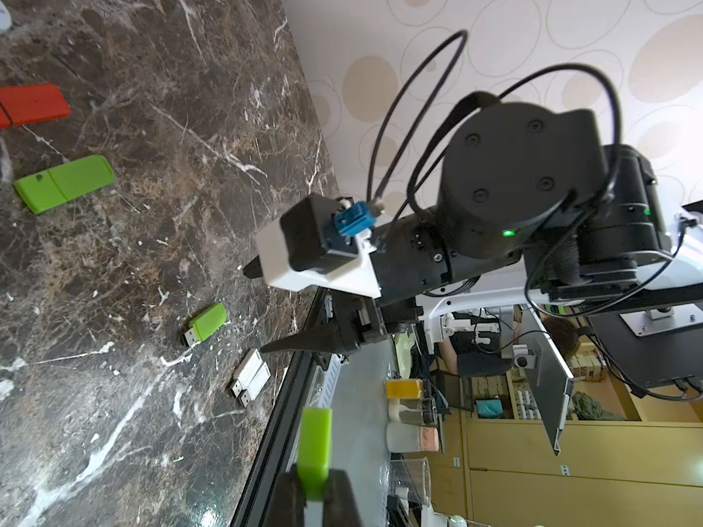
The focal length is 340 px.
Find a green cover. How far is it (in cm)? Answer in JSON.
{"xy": [314, 459], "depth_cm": 8.6}
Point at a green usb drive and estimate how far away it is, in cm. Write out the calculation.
Position in the image: (45, 190)
Opposite edges: (22, 198), (111, 167)
Apparent span = sqrt((111 - 22)**2 + (198 - 167)**2) = 94 px
Real span ~ 5.7 cm
Distance = focal length * real span / apparent span = 340 * 5.7 / 94 = 20.6 cm
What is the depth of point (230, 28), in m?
0.395
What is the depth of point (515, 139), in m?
0.159
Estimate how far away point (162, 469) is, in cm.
24.9
